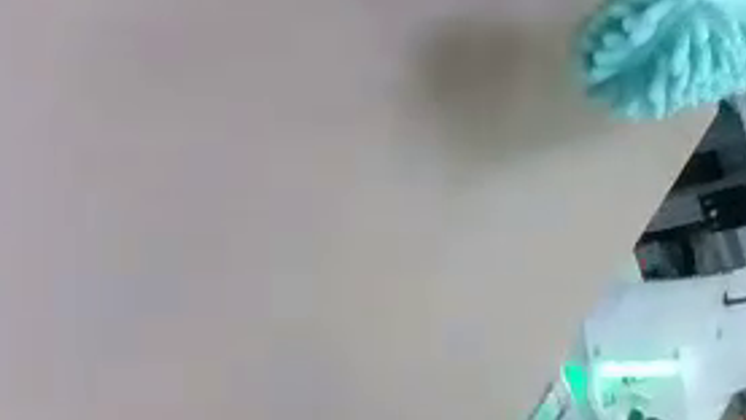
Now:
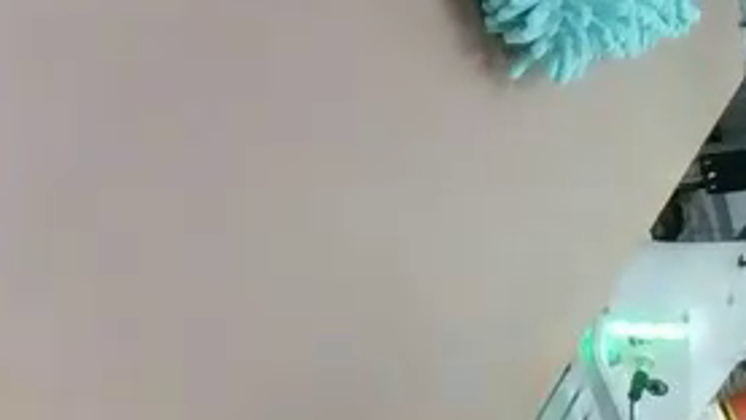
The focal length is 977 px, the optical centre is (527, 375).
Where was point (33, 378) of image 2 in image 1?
out of view
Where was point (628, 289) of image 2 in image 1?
[615, 330]
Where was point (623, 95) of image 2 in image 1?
[583, 134]
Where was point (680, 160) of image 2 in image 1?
[651, 195]
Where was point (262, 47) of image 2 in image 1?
[189, 110]
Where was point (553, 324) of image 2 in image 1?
[518, 364]
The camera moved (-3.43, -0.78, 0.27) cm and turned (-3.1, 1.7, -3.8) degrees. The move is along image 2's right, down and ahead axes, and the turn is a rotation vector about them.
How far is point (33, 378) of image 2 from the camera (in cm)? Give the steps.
Same point in image 1: out of view, so can't triangulate
Depth by eye ≈ 24.6 cm
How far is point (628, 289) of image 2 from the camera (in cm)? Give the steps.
Same point in image 1: (615, 330)
Lens distortion: small
Without the rotation = (615, 330) rotated by (3.1, -1.7, 3.8) degrees = (591, 282)
Shift in x = 591 - 628 = -37 px
Pixels from centre = 591 - 527 = 64 px
Depth = (focal length × move right - pixels from centre × move ahead) / shift = (977 × (-3.43) - 64 × 0.27) / (-37) = (-3351.11 - 17.28) / (-37) = -3368.39 / (-37) = 91.0 cm
